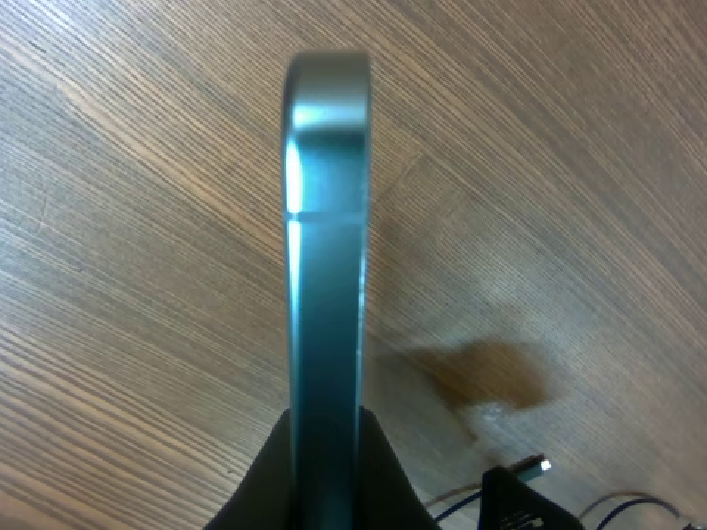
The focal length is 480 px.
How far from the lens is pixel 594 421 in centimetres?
37.1

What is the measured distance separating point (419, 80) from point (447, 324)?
0.496ft

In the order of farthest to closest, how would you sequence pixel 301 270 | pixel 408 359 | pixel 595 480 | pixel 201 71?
pixel 595 480 > pixel 408 359 > pixel 201 71 > pixel 301 270

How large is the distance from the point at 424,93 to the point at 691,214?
20.3 cm

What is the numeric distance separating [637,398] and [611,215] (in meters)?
0.15

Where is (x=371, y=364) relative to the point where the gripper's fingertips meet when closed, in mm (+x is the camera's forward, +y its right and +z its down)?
(217, 17, 31)

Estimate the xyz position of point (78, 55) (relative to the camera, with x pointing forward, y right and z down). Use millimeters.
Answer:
(221, -132, -101)

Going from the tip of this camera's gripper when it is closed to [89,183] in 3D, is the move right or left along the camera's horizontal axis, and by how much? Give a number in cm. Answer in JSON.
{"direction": "left", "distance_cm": 13.2}

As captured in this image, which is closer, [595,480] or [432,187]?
[432,187]

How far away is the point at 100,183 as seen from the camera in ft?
0.79

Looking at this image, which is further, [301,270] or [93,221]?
[93,221]

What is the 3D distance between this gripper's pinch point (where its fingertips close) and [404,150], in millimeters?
203

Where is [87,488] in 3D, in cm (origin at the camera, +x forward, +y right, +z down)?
(30.2, -17.5, 14.7)

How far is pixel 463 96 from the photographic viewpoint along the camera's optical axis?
0.873ft

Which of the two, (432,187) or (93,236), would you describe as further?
(432,187)

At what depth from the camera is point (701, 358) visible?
370 millimetres

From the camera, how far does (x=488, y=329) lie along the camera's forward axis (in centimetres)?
32.2

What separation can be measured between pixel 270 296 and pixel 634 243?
0.787 feet

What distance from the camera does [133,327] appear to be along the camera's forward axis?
272mm

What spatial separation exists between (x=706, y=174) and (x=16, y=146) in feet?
1.32

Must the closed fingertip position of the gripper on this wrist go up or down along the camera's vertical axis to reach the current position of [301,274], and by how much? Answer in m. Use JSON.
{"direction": "up", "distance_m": 0.033}

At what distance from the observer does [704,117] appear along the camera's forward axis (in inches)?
11.85

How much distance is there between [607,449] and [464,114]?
0.29m

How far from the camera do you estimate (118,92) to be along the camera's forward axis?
23.0 centimetres

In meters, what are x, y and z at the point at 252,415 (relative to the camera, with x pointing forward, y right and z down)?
(0.308, -0.066, 0.098)

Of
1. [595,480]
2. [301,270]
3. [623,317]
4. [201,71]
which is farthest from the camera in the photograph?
[595,480]

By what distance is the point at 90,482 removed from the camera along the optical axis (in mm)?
301
